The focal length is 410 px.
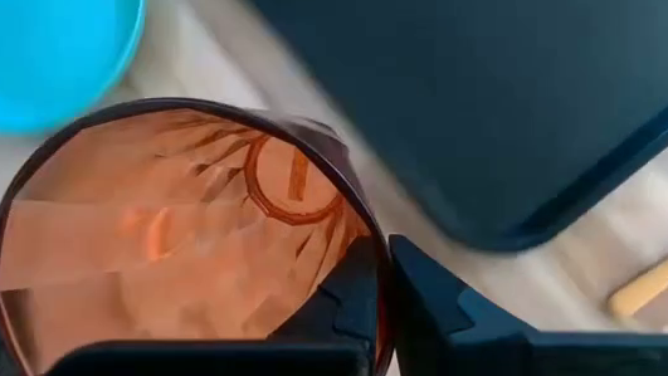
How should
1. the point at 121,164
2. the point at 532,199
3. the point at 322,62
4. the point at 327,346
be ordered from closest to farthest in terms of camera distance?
the point at 327,346 → the point at 121,164 → the point at 532,199 → the point at 322,62

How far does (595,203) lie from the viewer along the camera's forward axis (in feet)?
1.05

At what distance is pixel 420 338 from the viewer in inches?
2.77

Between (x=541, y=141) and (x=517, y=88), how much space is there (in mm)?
52

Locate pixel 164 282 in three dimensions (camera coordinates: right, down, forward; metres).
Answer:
(-0.058, 0.032, 0.140)

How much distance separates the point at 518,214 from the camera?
34.6 centimetres

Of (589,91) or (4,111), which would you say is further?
(4,111)

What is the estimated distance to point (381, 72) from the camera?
382 millimetres

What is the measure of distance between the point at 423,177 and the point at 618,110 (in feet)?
0.58

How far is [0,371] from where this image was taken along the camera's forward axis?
360 mm

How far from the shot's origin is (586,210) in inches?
12.63

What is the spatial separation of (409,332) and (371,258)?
1.8 centimetres

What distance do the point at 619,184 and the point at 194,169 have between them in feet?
1.08

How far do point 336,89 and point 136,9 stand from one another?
220 millimetres

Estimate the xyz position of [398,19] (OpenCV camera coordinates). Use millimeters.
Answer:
(62, -161, 386)

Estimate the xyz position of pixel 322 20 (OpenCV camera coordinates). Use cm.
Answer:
(-1.1, -16.4, 39.8)

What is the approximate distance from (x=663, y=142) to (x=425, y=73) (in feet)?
0.66

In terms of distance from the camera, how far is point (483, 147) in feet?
1.18

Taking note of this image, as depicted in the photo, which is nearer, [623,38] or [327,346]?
[327,346]

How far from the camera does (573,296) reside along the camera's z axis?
1.091 feet

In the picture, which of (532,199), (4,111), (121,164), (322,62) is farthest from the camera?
(4,111)

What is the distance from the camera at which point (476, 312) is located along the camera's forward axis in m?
0.07
